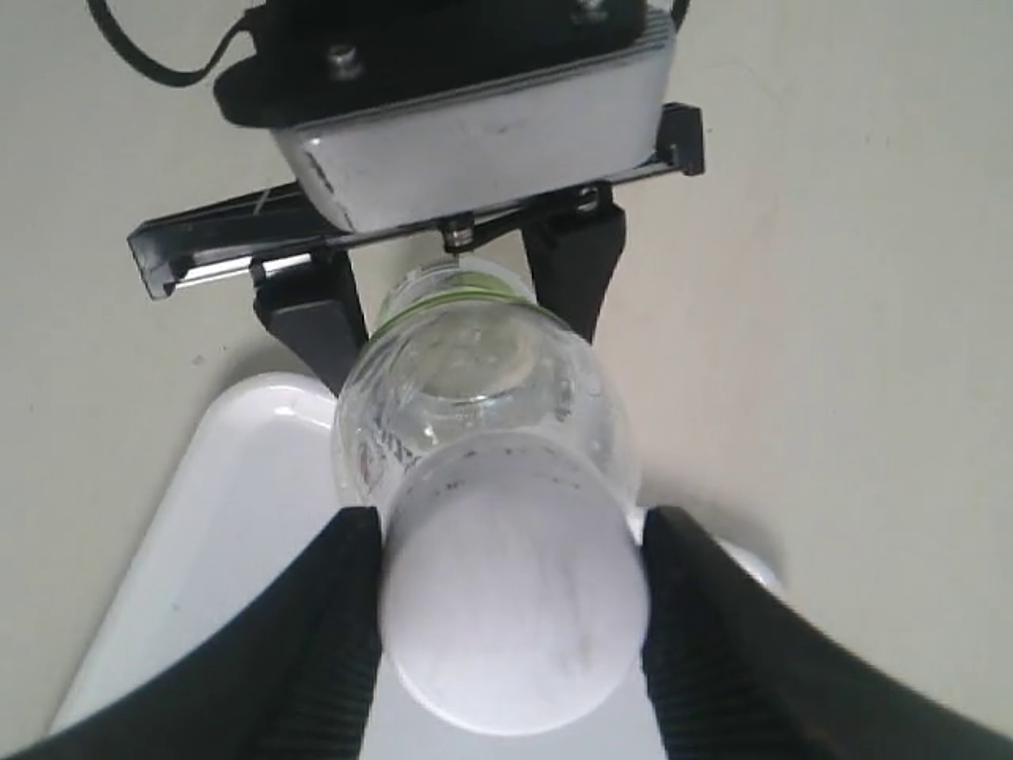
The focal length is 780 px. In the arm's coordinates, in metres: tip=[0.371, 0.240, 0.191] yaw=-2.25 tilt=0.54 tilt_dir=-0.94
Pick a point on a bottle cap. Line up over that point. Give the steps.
Bottle cap: at (516, 580)
Where the gripper would land: (418, 510)
Offset right in the picture: about -0.004 m
Offset up in the picture: about 0.002 m
Picture right, in the arm's axes = (cos(yaw), sin(yaw)) = (cos(-2.25), sin(-2.25)) = (-0.628, -0.778)
Picture up, in the arm's axes = (-sin(yaw), cos(yaw)) = (0.778, -0.628)
Move = offset right * picture right + offset up * picture up = -0.004 * (-0.628, -0.778) + 0.002 * (0.778, -0.628) = (0.004, 0.002) m
Target = tip + move = (0.371, 0.240) + (0.004, 0.002) = (0.375, 0.242) m
Distance to move = sqrt(0.004^2 + 0.002^2) = 0.004 m
Lined up already (within 0.02 m)? 0.004 < 0.02, so yes
